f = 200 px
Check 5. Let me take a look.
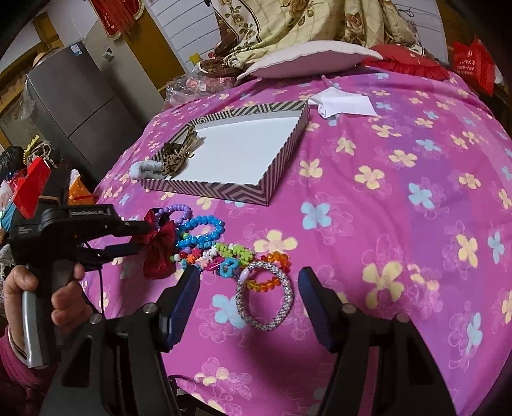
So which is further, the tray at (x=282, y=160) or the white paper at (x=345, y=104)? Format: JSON {"answer": "white paper"}
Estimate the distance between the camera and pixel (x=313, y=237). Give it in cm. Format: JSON {"answer_cm": 18.9}
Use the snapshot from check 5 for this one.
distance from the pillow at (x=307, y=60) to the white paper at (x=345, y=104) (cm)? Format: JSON {"answer_cm": 24.2}
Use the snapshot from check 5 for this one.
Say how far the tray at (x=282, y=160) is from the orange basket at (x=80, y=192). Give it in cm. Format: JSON {"answer_cm": 66.7}
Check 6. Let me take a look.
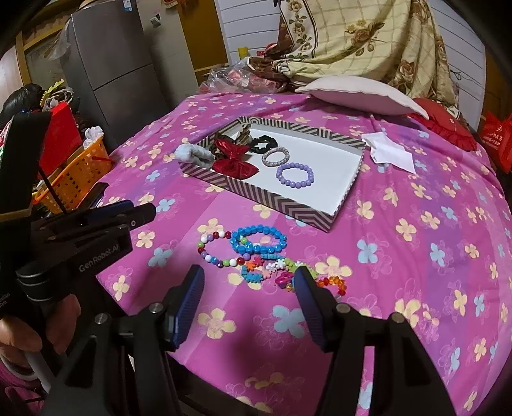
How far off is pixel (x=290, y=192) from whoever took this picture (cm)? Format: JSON {"answer_cm": 31.2}
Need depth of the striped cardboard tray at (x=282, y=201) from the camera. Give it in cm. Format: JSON {"answer_cm": 26.5}
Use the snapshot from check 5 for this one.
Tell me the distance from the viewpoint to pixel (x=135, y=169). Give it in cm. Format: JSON {"answer_cm": 33.4}
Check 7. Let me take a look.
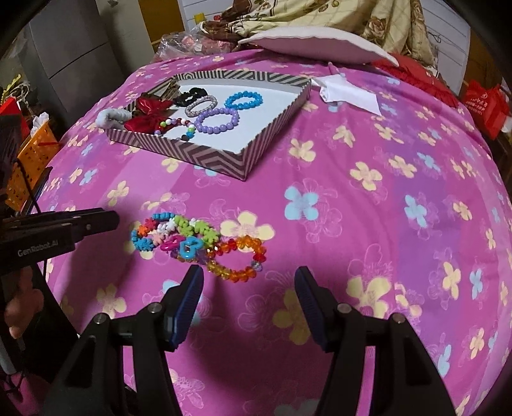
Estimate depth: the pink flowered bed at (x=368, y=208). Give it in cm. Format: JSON {"answer_cm": 16.2}
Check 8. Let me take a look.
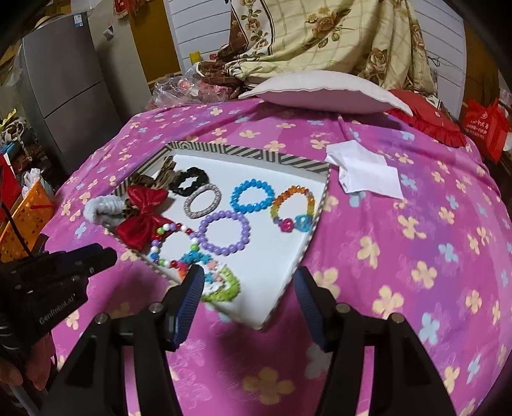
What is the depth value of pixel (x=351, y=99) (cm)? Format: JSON {"answer_cm": 35.1}
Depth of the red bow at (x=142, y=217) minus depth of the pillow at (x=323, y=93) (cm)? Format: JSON {"answer_cm": -10.5}
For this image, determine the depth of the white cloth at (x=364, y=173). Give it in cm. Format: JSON {"answer_cm": 25.7}
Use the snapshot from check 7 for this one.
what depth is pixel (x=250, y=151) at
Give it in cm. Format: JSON {"answer_cm": 17.6}
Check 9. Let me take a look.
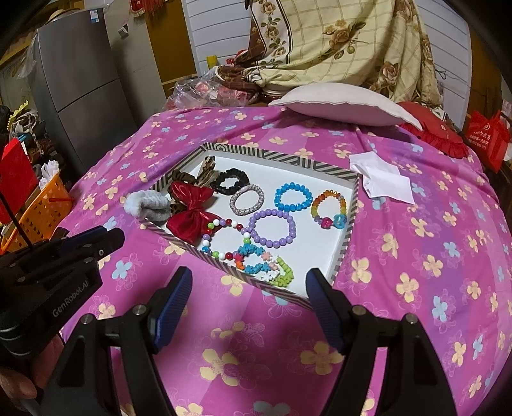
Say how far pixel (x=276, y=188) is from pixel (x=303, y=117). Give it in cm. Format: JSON {"answer_cm": 35.5}
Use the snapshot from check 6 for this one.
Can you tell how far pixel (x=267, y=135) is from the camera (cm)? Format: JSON {"answer_cm": 45.2}
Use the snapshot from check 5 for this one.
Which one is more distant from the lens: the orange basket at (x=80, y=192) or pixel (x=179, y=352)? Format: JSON {"answer": "orange basket at (x=80, y=192)"}
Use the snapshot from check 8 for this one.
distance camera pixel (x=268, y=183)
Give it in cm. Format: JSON {"answer_cm": 29.1}
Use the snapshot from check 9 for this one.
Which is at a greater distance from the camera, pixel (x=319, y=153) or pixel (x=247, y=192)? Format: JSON {"answer": "pixel (x=319, y=153)"}
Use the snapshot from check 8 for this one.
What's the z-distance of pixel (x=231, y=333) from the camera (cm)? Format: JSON {"answer_cm": 16.7}
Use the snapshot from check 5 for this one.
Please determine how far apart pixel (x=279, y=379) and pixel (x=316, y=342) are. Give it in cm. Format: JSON {"answer_cm": 4.5}
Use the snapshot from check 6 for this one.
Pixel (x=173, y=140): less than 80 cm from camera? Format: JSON {"answer": true}
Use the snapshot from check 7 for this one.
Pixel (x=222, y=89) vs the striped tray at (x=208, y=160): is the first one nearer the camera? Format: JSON {"answer": false}
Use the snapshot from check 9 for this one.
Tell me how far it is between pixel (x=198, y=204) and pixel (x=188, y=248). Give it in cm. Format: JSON {"answer_cm": 7.6}
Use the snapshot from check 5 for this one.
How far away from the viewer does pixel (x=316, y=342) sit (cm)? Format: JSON {"answer_cm": 13.1}
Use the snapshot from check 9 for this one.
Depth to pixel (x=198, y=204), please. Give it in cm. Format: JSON {"answer_cm": 29.3}
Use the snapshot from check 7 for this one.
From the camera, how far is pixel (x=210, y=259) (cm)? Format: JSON {"answer_cm": 15.3}
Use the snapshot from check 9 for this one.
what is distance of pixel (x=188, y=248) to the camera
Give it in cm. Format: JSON {"answer_cm": 24.9}
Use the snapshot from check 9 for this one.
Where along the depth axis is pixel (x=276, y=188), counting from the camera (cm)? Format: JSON {"answer_cm": 33.0}
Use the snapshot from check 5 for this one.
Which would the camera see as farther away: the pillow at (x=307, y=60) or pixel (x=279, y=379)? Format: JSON {"answer": "pillow at (x=307, y=60)"}
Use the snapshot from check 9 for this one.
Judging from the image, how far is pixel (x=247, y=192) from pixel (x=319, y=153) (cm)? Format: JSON {"answer_cm": 19.7}
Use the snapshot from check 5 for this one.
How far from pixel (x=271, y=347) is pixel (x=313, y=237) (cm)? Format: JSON {"answer_cm": 11.4}
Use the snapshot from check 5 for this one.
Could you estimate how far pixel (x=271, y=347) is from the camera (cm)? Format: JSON {"answer_cm": 14.2}
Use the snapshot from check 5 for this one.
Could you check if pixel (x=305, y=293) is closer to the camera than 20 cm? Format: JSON {"answer": true}
